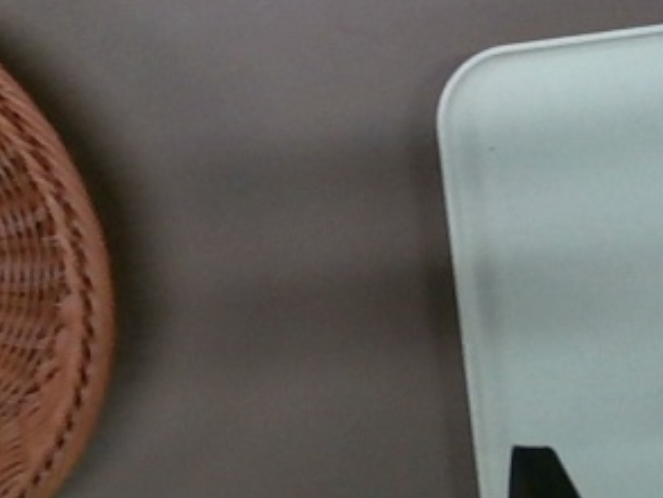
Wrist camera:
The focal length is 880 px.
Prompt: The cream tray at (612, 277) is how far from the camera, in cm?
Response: 42.4

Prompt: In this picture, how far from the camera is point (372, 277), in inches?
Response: 17.0

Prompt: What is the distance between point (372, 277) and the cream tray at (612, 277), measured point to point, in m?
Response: 0.115

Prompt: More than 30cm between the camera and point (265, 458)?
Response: Yes.

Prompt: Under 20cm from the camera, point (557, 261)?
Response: No.

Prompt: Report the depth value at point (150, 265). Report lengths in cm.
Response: 43.6

